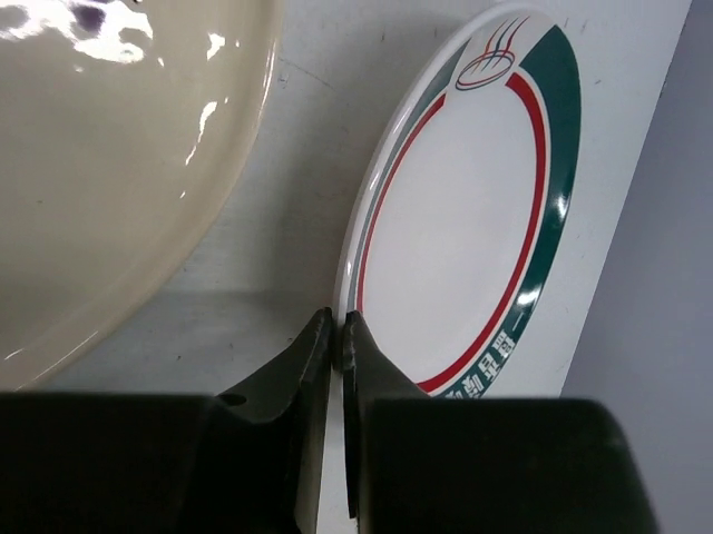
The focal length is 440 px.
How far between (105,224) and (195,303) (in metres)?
0.048

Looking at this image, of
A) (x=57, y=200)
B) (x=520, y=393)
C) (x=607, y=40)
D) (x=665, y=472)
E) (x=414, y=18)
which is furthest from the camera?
(x=665, y=472)

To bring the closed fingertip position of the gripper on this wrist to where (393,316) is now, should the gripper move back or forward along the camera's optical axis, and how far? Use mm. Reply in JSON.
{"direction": "forward", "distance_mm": 64}

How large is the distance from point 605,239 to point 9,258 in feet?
1.369

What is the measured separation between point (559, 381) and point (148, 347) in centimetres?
38.7

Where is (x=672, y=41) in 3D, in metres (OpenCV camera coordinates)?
(0.259, -0.191, 0.355)

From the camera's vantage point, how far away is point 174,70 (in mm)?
104

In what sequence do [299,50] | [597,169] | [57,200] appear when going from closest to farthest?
[57,200] < [299,50] < [597,169]

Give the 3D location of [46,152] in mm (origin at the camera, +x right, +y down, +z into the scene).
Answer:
(-67, -26, 93)

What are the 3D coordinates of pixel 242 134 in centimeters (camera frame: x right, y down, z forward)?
(-3.1, -3.8, 11.9)

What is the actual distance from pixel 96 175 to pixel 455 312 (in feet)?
0.633

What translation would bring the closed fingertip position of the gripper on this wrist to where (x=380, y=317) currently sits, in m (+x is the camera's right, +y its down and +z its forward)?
(0.017, 0.004, 0.056)

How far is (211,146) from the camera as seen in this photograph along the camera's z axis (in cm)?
11.6

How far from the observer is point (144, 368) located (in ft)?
0.467

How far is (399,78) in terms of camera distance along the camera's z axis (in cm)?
17.8

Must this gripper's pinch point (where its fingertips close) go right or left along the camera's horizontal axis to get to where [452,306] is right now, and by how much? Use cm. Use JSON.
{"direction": "right", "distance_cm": 6.0}

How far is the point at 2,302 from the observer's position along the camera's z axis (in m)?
0.097

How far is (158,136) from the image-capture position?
107 millimetres

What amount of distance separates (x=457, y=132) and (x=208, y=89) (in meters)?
0.123

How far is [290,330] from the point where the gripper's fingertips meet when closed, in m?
0.037

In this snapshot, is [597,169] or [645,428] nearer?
[597,169]

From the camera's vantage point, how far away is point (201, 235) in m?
0.120

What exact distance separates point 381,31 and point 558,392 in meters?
0.379

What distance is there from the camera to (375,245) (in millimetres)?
189

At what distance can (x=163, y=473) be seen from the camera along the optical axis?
3.0 centimetres

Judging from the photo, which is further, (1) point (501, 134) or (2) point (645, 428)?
(2) point (645, 428)

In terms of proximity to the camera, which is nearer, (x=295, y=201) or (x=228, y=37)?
(x=228, y=37)
